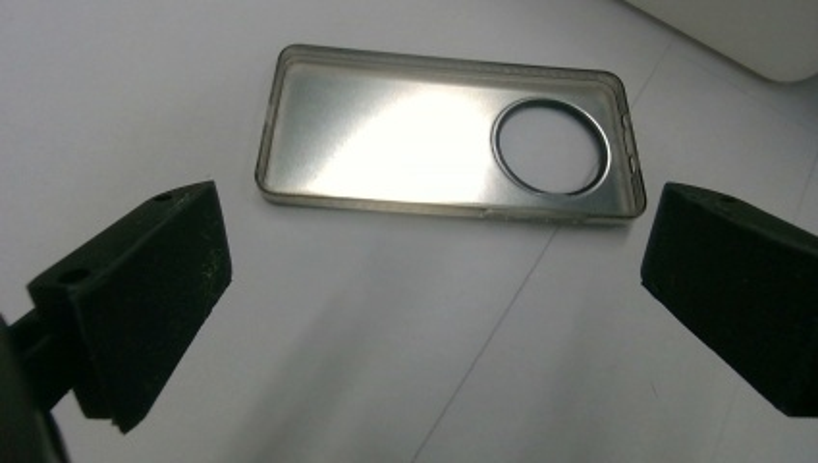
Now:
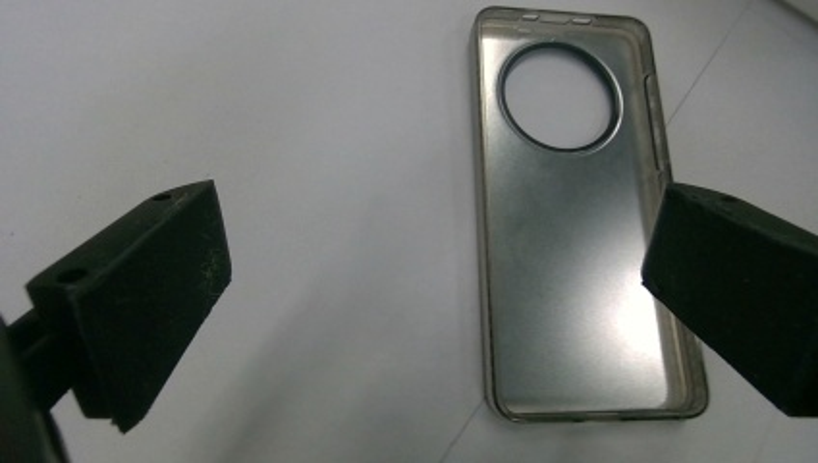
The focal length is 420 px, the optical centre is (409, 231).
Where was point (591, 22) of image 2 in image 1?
[569, 77]
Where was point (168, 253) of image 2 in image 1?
on the gripper
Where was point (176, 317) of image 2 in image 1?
on the gripper
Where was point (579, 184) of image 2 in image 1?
[573, 223]
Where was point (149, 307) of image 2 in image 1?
on the gripper
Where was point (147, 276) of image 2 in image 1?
on the gripper
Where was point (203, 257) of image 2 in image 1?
on the gripper
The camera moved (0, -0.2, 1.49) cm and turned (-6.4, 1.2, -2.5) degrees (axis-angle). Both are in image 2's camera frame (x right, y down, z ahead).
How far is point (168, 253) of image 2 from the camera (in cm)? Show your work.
Same point in image 1: it moves with the camera, so can't triangulate
Depth ≈ 6.8 cm
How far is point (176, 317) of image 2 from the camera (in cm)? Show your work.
Same point in image 1: it moves with the camera, so can't triangulate
Depth ≈ 7.0 cm
